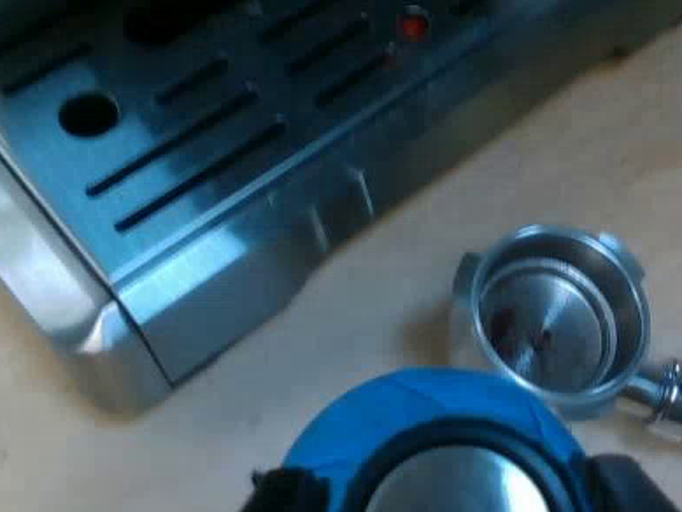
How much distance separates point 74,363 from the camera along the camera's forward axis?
0.337m

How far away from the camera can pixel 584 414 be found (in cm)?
32.1

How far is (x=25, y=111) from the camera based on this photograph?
0.359 metres

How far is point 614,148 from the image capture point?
428 mm

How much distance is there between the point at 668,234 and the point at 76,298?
0.736 ft

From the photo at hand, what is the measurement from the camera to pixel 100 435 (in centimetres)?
37.1

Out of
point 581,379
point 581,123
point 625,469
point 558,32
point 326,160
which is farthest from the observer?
point 581,123

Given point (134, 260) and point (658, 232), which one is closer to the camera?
point (134, 260)

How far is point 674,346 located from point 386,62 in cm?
14.9

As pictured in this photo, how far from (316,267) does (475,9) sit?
110 mm

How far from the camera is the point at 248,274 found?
1.157 ft

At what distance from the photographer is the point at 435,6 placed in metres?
0.384

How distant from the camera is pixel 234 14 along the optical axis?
0.380 metres

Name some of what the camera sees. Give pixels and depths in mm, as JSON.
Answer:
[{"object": "holder", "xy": [553, 325], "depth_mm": 344}, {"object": "machine", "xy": [281, 71], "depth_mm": 370}]

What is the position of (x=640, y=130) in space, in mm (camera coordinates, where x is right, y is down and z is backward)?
(123, -51, -431)

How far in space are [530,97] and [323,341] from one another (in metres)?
0.123

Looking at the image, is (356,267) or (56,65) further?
(356,267)

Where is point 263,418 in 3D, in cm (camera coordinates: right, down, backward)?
(-2.7, 5.7, -37.5)
